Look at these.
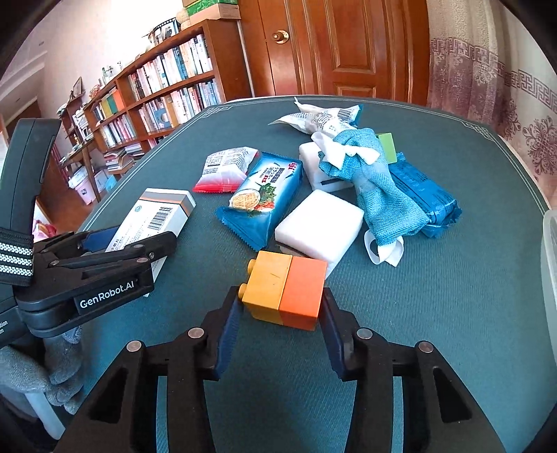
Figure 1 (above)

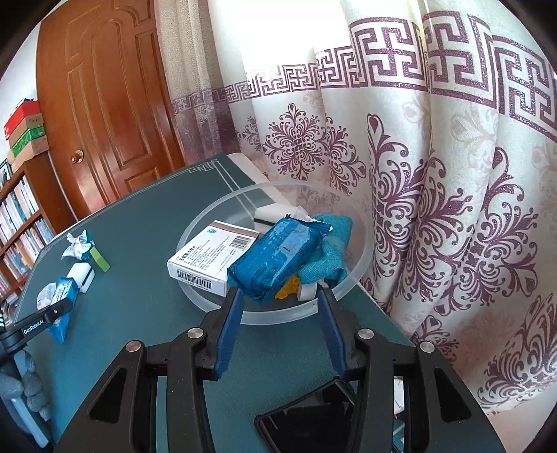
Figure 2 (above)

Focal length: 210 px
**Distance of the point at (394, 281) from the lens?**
The camera is 0.18 meters from the point at (394, 281).

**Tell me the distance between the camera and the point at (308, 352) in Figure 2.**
It's roughly 0.16 meters from the lens.

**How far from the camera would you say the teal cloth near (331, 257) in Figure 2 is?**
Depth: 0.18 meters.

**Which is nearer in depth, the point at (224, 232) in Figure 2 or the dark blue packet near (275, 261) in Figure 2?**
I'd say the dark blue packet near (275, 261) in Figure 2.

